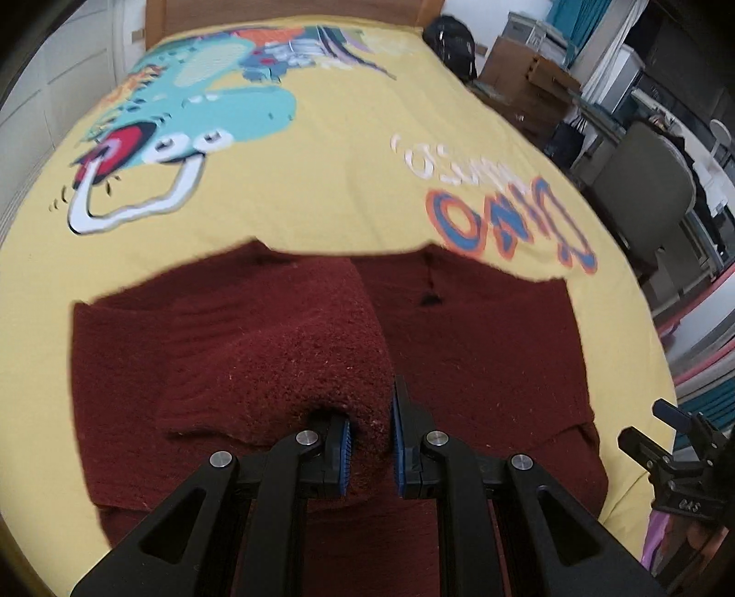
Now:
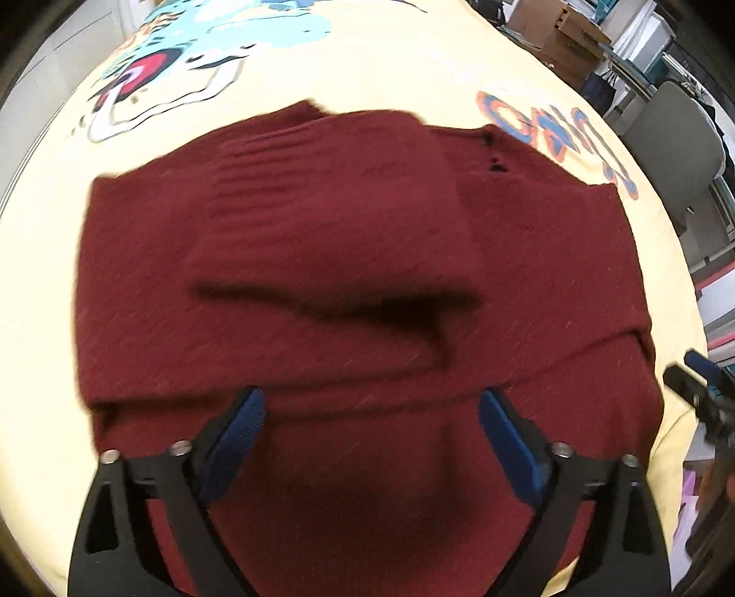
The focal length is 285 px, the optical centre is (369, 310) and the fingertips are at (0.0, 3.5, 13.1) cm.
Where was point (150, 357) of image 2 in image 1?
[136, 480]
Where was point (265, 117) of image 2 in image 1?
[214, 259]
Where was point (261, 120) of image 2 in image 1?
[211, 262]
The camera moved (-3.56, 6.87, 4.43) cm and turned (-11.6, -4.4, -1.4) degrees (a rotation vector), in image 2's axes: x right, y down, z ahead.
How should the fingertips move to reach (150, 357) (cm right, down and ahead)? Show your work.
In image 1: (136, 480)
Lens distortion: too large to triangulate
Depth by eye ≈ 11.3 cm
Right of the camera ≈ -11.3 cm
Down from the camera ≈ 2.4 cm
From the fingertips = (right, down, depth) − fingertips = (-11.3, 2.4, 11.3) − (0.0, 3.5, 13.1) = (-11.3, -1.1, -1.8) cm
Is that point where the fingertips would close? no
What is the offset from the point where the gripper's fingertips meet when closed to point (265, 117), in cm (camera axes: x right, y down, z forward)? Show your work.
In image 1: (214, 259)
Lens distortion: too large to triangulate
Depth by eye ≈ 18.9 cm
Right of the camera ≈ -8.9 cm
Down from the camera ≈ -16.4 cm
From the fingertips = (right, down, depth) − fingertips = (-8.9, -16.4, 18.9) − (0.0, 3.5, 13.1) = (-8.9, -19.9, 5.8) cm
Is that point where the fingertips would close? no
